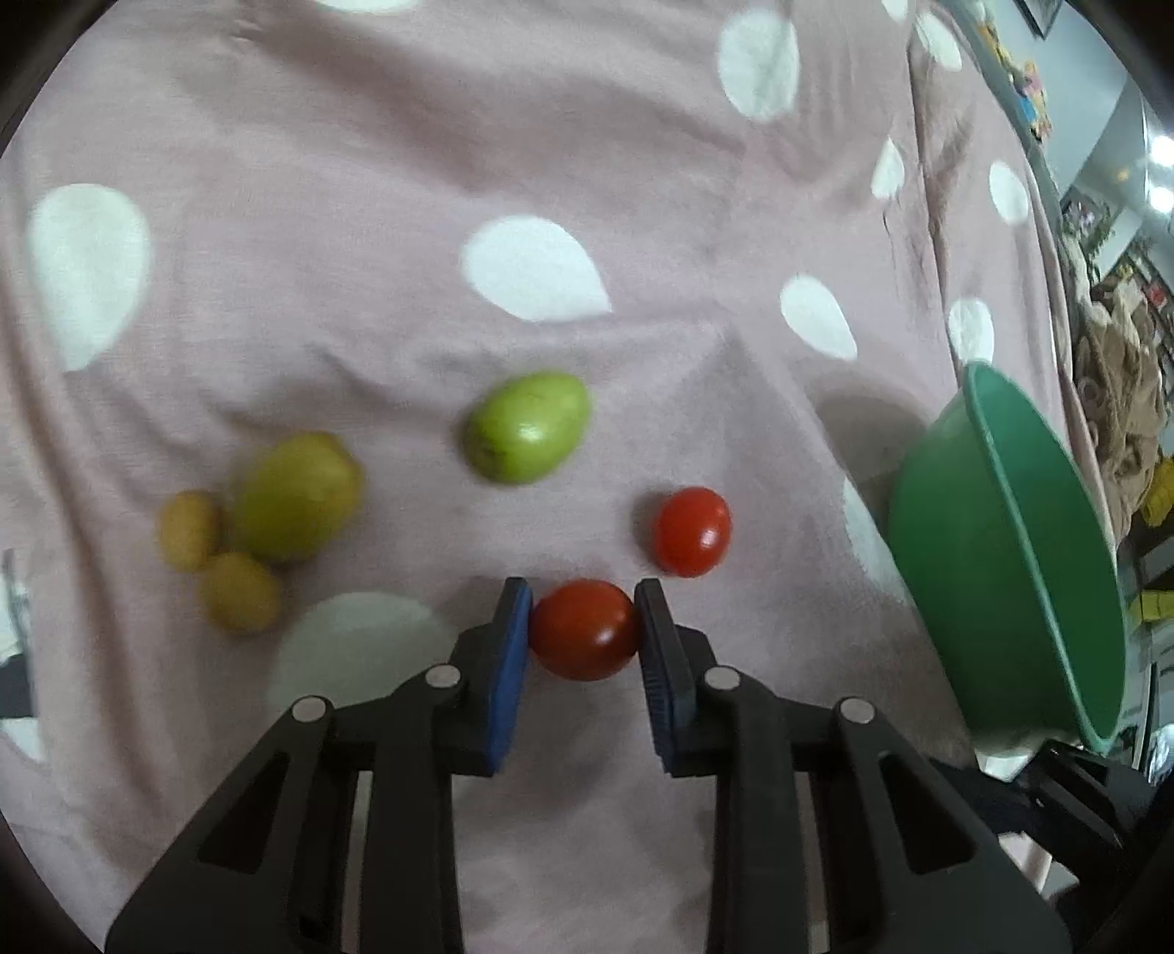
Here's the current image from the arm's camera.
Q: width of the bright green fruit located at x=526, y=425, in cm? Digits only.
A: 3.2
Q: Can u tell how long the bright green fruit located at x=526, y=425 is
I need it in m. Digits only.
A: 0.046
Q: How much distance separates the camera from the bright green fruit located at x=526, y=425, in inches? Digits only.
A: 5.4
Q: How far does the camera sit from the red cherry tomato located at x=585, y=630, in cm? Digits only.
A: 10.6
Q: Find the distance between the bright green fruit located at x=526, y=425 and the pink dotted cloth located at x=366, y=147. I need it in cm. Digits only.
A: 13.3
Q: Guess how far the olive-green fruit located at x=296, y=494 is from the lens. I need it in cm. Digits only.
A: 10.7
